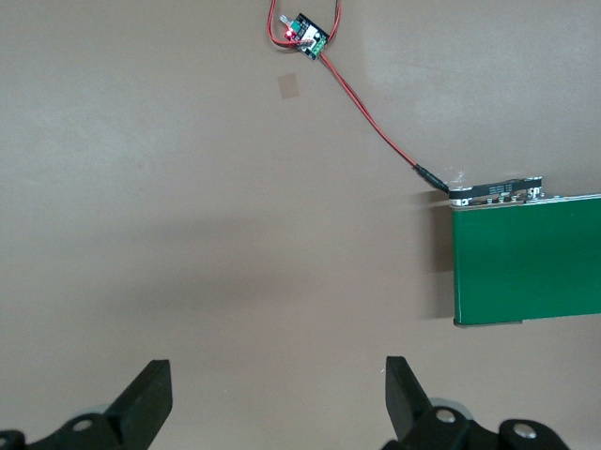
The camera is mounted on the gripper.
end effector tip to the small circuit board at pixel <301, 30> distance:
429 mm
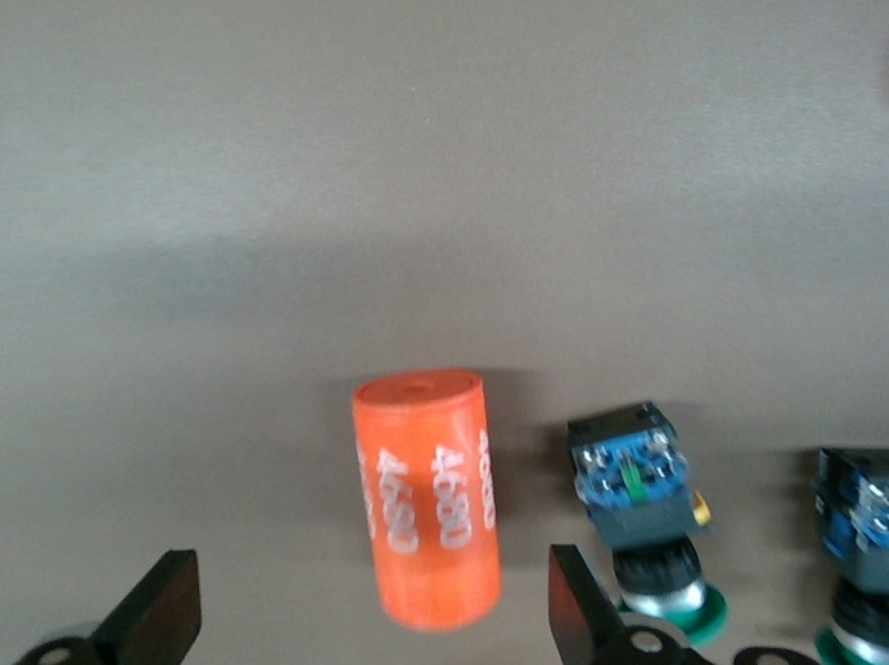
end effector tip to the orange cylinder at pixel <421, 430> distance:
42 mm
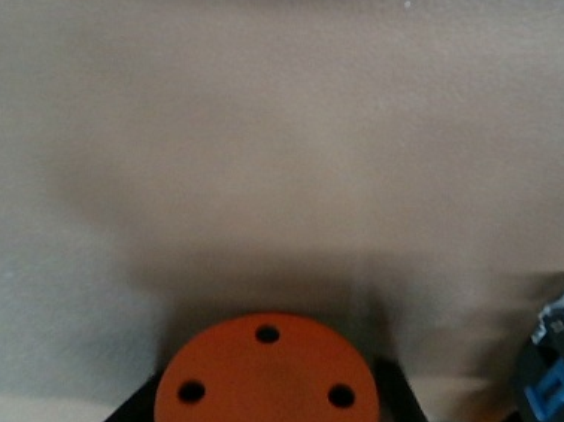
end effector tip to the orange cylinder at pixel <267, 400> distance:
49 mm
